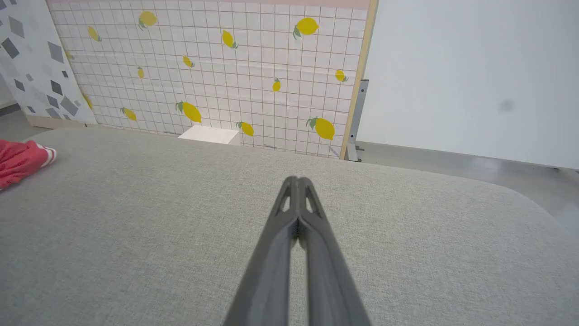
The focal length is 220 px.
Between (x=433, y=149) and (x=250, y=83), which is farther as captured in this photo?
(x=433, y=149)

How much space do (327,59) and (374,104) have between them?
0.354m

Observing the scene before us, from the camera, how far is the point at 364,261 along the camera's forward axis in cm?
24.1

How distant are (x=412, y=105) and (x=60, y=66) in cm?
163.2

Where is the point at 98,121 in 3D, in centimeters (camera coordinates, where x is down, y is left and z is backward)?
(-21.3, 100.5, -114.5)

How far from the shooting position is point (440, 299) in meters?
0.211

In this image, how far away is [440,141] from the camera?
3.414 ft

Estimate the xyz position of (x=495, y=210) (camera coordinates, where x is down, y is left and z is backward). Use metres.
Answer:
(0.074, -0.315, -0.331)

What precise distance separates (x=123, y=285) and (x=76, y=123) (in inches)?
56.88

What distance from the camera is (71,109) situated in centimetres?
113.4

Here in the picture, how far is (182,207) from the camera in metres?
0.295

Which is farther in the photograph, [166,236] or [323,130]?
[323,130]

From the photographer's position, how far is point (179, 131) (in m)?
1.070

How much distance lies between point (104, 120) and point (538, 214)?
5.253ft

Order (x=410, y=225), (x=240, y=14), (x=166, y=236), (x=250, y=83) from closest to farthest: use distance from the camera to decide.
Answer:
(x=166, y=236) → (x=410, y=225) → (x=240, y=14) → (x=250, y=83)

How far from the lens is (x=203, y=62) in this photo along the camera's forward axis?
86.6cm

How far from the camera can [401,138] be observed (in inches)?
42.11

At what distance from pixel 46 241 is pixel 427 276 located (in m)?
0.424

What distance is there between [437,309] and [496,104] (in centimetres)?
108.3

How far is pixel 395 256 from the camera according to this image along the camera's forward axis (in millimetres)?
248

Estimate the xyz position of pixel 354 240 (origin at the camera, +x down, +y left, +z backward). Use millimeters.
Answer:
(92, -77, -263)

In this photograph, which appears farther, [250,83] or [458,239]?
[250,83]

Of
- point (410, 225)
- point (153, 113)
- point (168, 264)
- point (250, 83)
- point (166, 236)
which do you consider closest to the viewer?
point (168, 264)
